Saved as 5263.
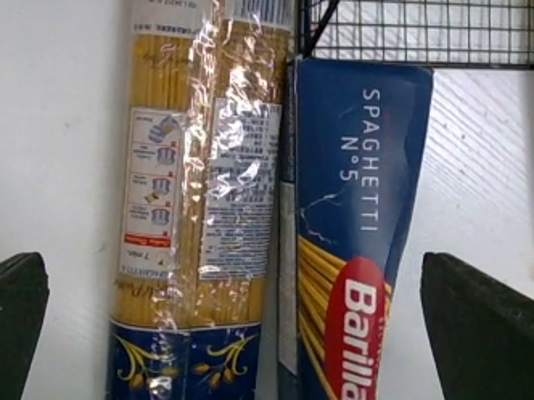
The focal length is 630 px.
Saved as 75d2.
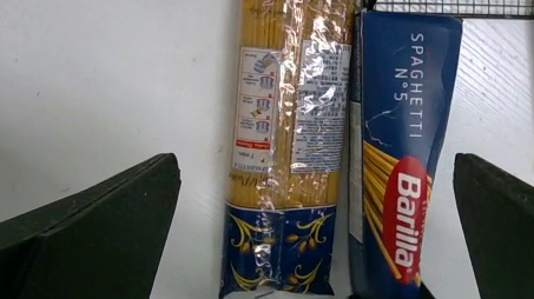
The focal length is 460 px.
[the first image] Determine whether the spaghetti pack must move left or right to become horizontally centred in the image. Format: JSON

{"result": "left"}

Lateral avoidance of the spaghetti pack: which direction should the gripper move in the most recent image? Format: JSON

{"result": "left"}

